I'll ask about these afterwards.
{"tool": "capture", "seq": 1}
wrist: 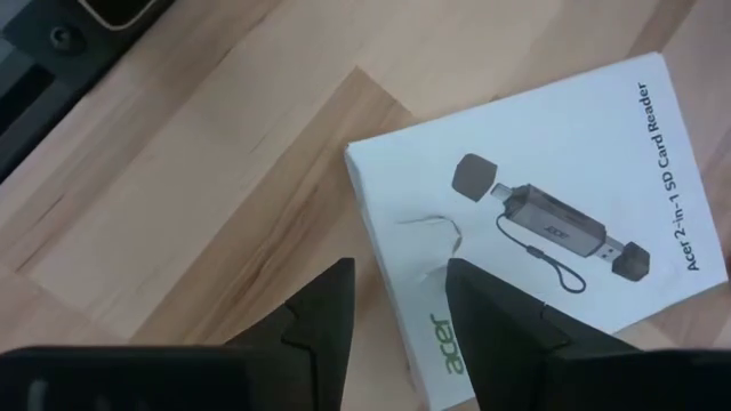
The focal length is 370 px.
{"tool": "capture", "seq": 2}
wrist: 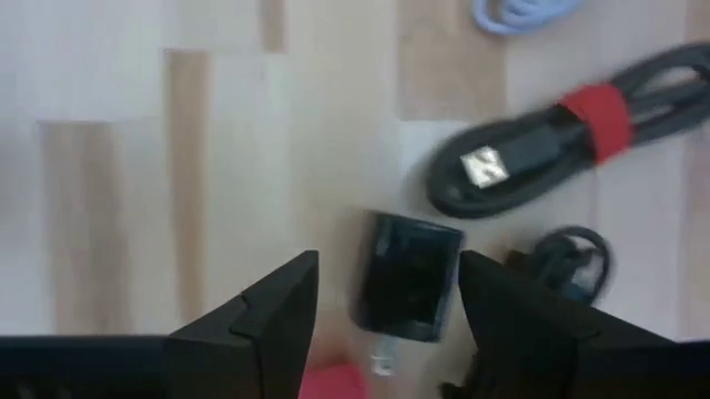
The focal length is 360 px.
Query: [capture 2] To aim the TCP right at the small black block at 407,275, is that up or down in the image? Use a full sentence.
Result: For the fingers to point right at the small black block at 407,275, the wrist-cam view says move down.
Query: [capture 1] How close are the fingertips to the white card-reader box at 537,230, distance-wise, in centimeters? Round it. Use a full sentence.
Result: From the end effector fingertips to the white card-reader box at 537,230 it is 5 cm.
